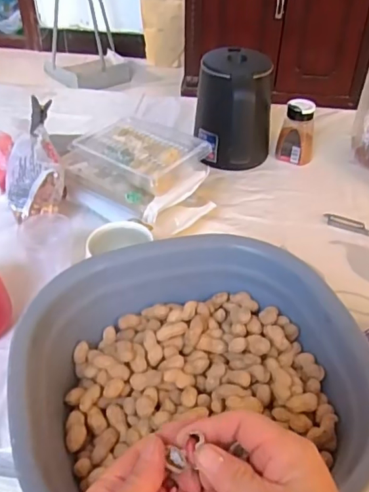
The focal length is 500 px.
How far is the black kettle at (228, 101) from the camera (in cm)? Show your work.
Edge pixels: (236, 47), (229, 170)
Physical size ~ 20.6 cm
Size in pixels = sqrt((236 - 229)**2 + (170 - 47)**2) = 123 px
Depth = focal length * physical size / size in pixels = 500 * 20.6 / 123 = 83.7 cm
